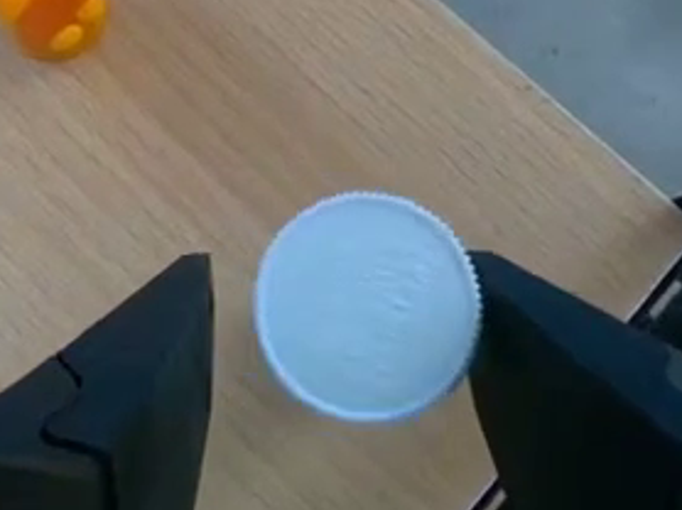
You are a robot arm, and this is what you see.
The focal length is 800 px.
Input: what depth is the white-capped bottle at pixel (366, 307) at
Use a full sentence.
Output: From where the picture was taken, the white-capped bottle at pixel (366, 307) is about 9.0 cm away.
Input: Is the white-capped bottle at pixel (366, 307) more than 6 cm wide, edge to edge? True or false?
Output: False.
